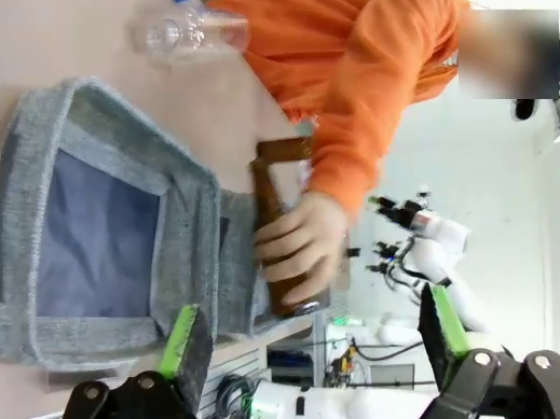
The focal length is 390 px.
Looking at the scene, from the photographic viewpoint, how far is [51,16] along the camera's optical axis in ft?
1.004

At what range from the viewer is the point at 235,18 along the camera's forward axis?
1.871 feet

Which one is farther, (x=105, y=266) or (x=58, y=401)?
(x=105, y=266)

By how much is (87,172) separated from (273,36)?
61.1cm

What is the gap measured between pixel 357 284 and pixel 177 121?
323.0 cm

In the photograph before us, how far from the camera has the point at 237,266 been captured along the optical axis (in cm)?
54.9

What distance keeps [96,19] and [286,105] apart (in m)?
0.712

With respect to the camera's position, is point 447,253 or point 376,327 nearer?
point 447,253

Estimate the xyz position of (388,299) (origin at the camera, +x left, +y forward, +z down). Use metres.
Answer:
(-0.993, 3.424, 0.835)

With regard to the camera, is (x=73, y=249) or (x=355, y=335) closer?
(x=73, y=249)

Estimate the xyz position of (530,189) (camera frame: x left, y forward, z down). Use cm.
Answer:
(-238.1, 319.3, -18.8)

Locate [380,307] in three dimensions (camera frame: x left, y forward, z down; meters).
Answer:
(-0.917, 3.437, 0.906)

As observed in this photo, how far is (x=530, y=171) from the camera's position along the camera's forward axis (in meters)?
3.221

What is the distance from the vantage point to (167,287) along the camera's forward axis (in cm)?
48.6

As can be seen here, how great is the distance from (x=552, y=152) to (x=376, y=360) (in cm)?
237.0

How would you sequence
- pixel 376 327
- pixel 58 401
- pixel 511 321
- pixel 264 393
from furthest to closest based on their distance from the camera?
pixel 511 321
pixel 376 327
pixel 264 393
pixel 58 401

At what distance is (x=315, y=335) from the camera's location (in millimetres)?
2009

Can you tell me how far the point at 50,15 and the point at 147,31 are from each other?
175 millimetres

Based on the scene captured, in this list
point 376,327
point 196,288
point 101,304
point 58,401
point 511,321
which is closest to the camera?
point 58,401

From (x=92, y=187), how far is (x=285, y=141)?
51.2 centimetres

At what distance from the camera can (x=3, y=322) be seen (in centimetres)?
23.4

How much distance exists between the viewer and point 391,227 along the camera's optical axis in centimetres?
356.9

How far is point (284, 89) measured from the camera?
96.9 cm
